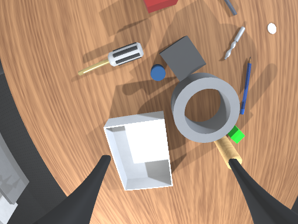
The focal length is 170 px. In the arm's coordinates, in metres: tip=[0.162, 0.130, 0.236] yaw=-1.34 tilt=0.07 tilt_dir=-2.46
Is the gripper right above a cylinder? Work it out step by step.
Cylinder: at (158, 72)
Where the gripper would land: (161, 89)
Offset right in the image ≈ -0.008 m
Offset up in the image ≈ 0.034 m
Image right, in the arm's axes = (cos(yaw), sin(yaw)) = (cos(-1.34), sin(-1.34)) = (0.229, -0.973)
Image up, in the arm's axes = (-sin(yaw), cos(yaw)) = (0.973, 0.229)
Move = offset right * image right + offset up * image up = -0.008 * (0.229, -0.973) + 0.034 * (0.973, 0.229) = (0.031, 0.016) m
Goal = tip + move = (0.162, 0.130) + (0.031, 0.016) = (0.193, 0.146) m
Distance to move = sqrt(0.031^2 + 0.016^2) = 0.035 m
Lined up (within 0.02 m)? 0.035 >= 0.02, so no
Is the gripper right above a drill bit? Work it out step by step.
Drill bit: at (235, 41)
Where the gripper would land: (161, 89)
Offset right in the image ≈ 0.121 m
Offset up in the image ≈ 0.095 m
Image right, in the arm's axes = (cos(yaw), sin(yaw)) = (cos(-1.34), sin(-1.34)) = (0.229, -0.973)
Image up, in the arm's axes = (-sin(yaw), cos(yaw)) = (0.973, 0.229)
Move = offset right * image right + offset up * image up = 0.121 * (0.229, -0.973) + 0.095 * (0.973, 0.229) = (0.120, -0.096) m
Goal = tip + move = (0.162, 0.130) + (0.120, -0.096) = (0.282, 0.034) m
Distance to move = sqrt(0.120^2 + (-0.096)^2) = 0.154 m
Lined up (within 0.02 m)? 0.154 >= 0.02, so no
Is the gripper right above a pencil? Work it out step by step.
Pencil: at (246, 86)
Where the gripper would land: (161, 89)
Offset right in the image ≈ 0.154 m
Offset up in the image ≈ 0.017 m
Image right, in the arm's axes = (cos(yaw), sin(yaw)) = (cos(-1.34), sin(-1.34)) = (0.229, -0.973)
Image up, in the arm's axes = (-sin(yaw), cos(yaw)) = (0.973, 0.229)
Move = offset right * image right + offset up * image up = 0.154 * (0.229, -0.973) + 0.017 * (0.973, 0.229) = (0.052, -0.146) m
Goal = tip + move = (0.162, 0.130) + (0.052, -0.146) = (0.214, -0.016) m
Distance to move = sqrt(0.052^2 + (-0.146)^2) = 0.155 m
Lined up (within 0.02 m)? 0.155 >= 0.02, so no
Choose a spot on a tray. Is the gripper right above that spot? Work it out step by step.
Tray: at (140, 150)
Where the gripper would land: (161, 89)
Offset right in the image ≈ -0.037 m
Offset up in the image ≈ -0.124 m
Image right, in the arm's axes = (cos(yaw), sin(yaw)) = (cos(-1.34), sin(-1.34)) = (0.229, -0.973)
Image up, in the arm's axes = (-sin(yaw), cos(yaw)) = (0.973, 0.229)
Move = offset right * image right + offset up * image up = -0.037 * (0.229, -0.973) + (-0.124) * (0.973, 0.229) = (-0.129, 0.008) m
Goal = tip + move = (0.162, 0.130) + (-0.129, 0.008) = (0.033, 0.138) m
Distance to move = sqrt((-0.129)^2 + 0.008^2) = 0.129 m
Lined up (within 0.02 m)? 0.129 >= 0.02, so no
